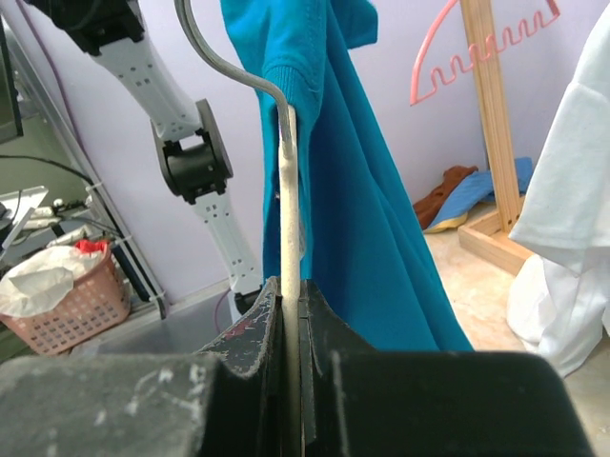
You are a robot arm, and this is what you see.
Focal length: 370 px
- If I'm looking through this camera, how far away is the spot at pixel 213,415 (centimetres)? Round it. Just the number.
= 3
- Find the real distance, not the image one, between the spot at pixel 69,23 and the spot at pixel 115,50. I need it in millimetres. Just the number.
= 46
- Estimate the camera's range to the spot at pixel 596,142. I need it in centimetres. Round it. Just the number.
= 30
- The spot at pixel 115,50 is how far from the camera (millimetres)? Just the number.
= 377
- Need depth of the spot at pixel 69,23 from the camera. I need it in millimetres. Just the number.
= 338
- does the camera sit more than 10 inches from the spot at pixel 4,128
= yes
